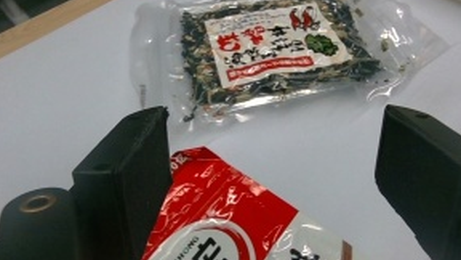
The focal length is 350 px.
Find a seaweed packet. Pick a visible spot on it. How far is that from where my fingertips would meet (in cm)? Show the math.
Where the fingertips would meet: pixel (267, 131), depth ≈ 10.8 cm
Seaweed packet: pixel (232, 53), depth ≈ 32.0 cm
Forward = object depth - fingertip depth = 32.0 - 10.8 = 21.2 cm
Right of the fingertips ≈ -2.3 cm
Down from the fingertips ≈ -8.1 cm
Distance = √(forward² + right² + down²) = √(21.2² + (-2.3)² + (-8.1)²) = 22.8 cm
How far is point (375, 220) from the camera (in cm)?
24.1
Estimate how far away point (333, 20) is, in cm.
34.8
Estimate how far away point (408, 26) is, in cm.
32.8
